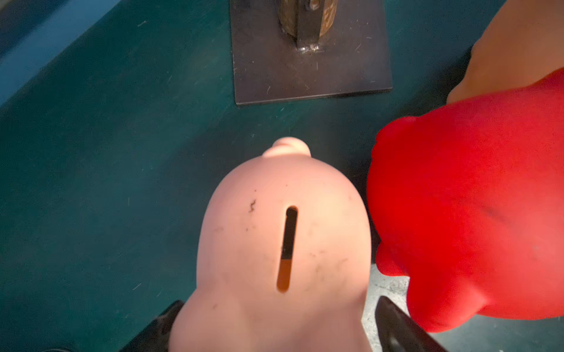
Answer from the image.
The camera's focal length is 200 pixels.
1. Looking at the frame, which way is the dark base plate at pixel (277,74) from the red piggy bank, up or down?
[A] down
[B] up
B
2. In the picture, would the red piggy bank be moved right or left to get to the dark base plate at pixel (277,74)?
[A] right
[B] left
B
3. Against the dark base plate at pixel (277,74) as a reference, what is the depth of the red piggy bank relative to the camera? Pick farther or closer.
[A] closer
[B] farther
A
